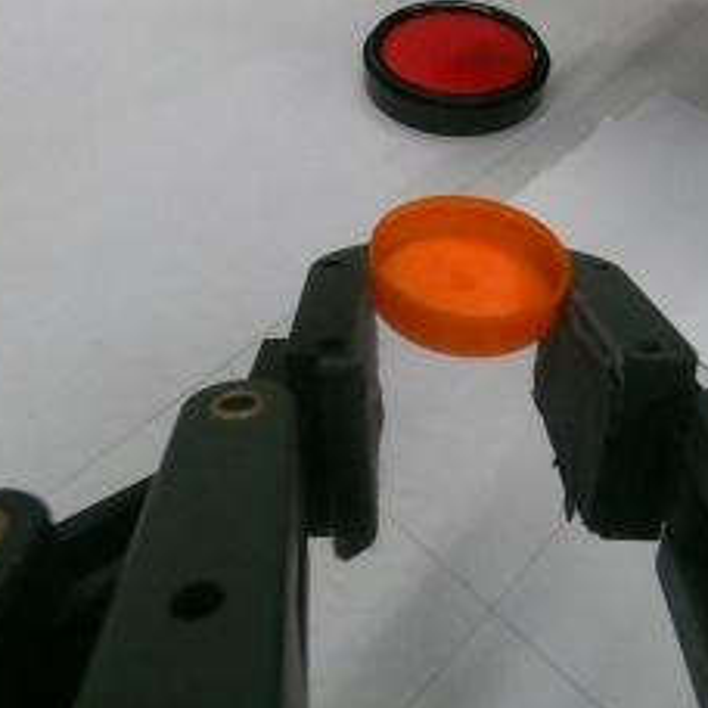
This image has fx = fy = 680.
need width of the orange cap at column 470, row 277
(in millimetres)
31 mm
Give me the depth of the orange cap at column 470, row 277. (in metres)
0.108 m
